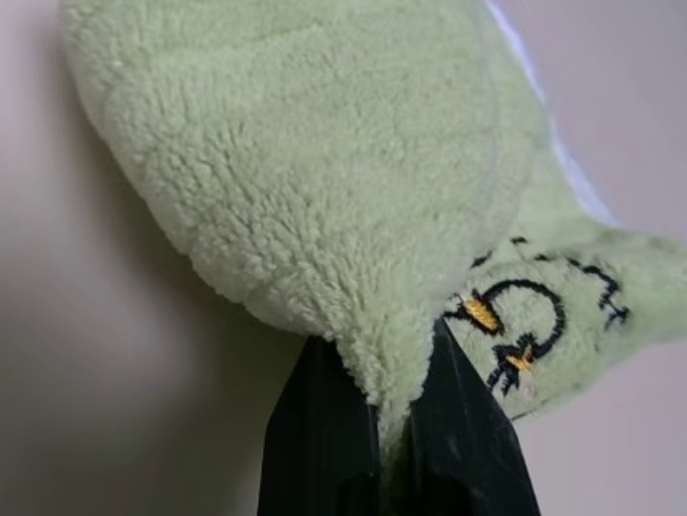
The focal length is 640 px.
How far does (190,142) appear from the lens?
10.2 cm

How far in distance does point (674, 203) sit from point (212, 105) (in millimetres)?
334

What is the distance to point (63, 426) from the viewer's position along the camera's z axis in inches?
4.52

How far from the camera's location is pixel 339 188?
103 millimetres

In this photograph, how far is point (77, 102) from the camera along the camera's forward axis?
140 mm

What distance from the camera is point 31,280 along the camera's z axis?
0.120m

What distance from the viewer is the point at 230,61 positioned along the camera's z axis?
4.23 inches

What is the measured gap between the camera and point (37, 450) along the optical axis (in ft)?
0.363

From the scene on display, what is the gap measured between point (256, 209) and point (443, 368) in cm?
3.8

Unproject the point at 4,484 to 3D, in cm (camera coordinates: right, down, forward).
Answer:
(-5.8, 3.9, 10.6)

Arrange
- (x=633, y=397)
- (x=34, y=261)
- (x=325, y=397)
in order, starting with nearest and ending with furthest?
(x=325, y=397) < (x=34, y=261) < (x=633, y=397)

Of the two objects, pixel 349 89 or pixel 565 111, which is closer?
pixel 349 89

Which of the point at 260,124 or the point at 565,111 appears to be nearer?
the point at 260,124

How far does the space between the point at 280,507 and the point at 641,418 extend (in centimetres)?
22.2

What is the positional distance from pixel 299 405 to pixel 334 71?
0.193 feet

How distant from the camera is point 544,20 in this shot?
1.100ft

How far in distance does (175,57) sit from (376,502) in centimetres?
7.6

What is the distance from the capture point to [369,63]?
0.115 meters

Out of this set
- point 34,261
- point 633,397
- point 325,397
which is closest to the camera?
point 325,397

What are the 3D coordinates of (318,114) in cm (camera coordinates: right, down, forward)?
(-0.4, -2.4, 10.8)

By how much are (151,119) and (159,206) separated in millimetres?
14

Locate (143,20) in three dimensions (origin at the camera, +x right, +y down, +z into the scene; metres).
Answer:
(-0.034, -0.040, 0.105)

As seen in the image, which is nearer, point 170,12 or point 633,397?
point 170,12
